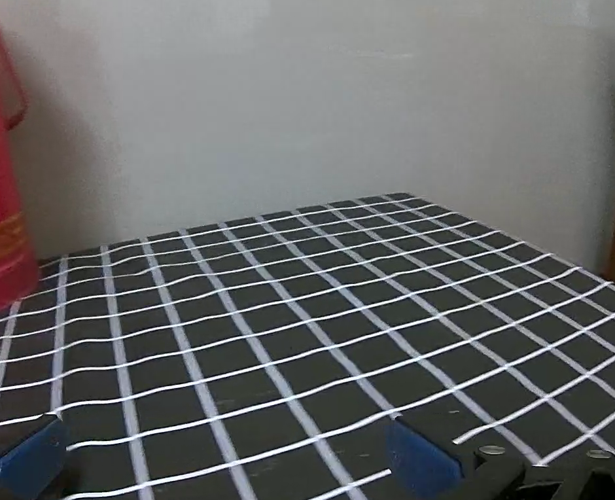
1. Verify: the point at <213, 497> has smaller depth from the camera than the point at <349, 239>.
yes
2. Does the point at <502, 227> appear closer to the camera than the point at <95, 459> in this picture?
no
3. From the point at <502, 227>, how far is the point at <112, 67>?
about 661 mm
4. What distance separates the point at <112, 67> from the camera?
about 488 mm
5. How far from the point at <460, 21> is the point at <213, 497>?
about 713 mm
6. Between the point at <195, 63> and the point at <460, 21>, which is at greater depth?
the point at <460, 21>
